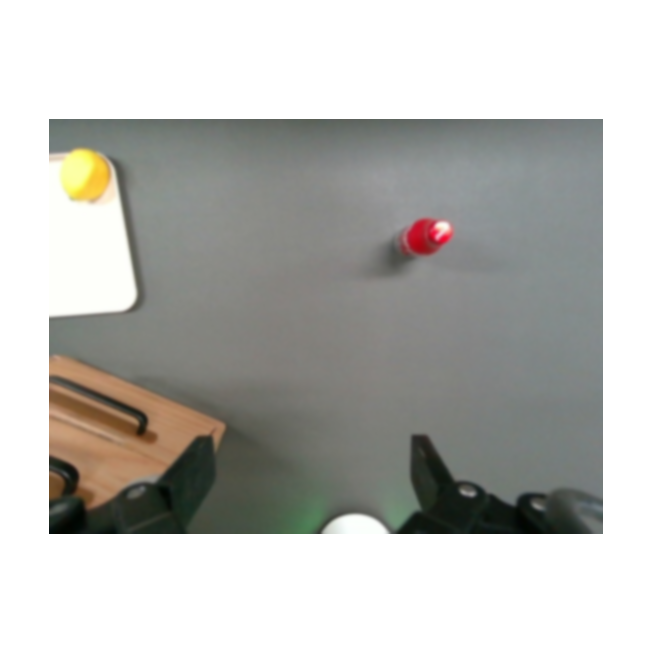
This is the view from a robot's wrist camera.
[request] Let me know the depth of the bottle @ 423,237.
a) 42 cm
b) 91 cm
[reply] a) 42 cm
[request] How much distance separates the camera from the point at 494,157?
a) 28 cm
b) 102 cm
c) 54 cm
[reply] c) 54 cm
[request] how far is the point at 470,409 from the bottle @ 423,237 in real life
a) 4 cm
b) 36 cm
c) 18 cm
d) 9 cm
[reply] b) 36 cm
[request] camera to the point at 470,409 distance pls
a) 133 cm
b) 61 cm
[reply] b) 61 cm
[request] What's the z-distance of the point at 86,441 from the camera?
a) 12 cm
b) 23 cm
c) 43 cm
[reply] c) 43 cm
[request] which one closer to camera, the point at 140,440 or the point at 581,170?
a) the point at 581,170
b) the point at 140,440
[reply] b) the point at 140,440
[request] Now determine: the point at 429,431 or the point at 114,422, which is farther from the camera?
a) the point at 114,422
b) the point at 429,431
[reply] b) the point at 429,431
